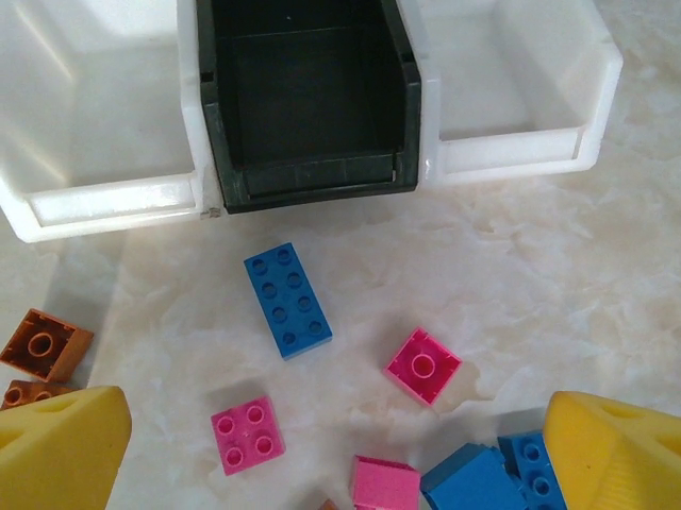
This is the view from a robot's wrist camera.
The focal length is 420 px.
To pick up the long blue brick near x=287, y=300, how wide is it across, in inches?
1.2 in
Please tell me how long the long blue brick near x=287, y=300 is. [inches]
2.5 in
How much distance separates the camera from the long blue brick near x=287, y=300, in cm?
24.6 cm
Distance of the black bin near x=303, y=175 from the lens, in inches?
10.0 in
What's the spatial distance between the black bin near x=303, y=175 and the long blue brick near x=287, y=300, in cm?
7.6 cm
